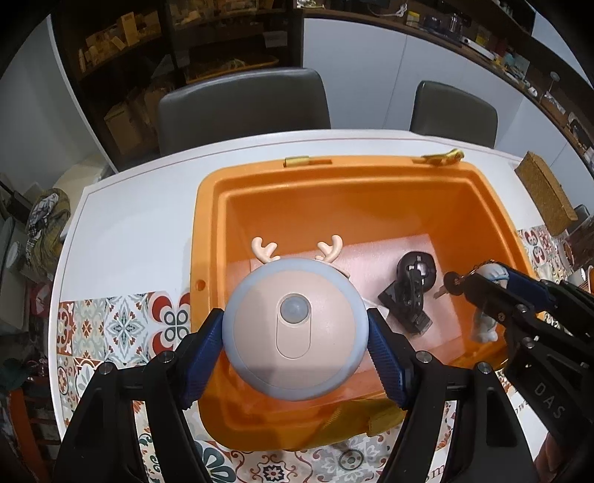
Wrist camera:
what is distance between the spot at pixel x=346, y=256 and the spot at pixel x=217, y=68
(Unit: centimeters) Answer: Around 90.7 cm, point to point.
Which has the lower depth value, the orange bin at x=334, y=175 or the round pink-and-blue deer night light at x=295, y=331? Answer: That would be the round pink-and-blue deer night light.
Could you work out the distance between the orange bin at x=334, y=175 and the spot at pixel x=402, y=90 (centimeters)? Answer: Just about 89.4 cm.
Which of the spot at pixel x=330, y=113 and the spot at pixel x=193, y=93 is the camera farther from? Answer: The more distant is the spot at pixel x=330, y=113.
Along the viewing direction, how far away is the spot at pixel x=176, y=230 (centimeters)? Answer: Estimated at 31.6 cm.
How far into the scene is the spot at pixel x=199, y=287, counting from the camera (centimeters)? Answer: That's 12.9 cm.
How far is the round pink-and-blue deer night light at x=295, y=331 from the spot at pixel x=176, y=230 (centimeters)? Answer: Around 29.7 cm, point to point.
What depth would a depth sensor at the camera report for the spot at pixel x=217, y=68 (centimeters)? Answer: I'd say 65.2 cm.
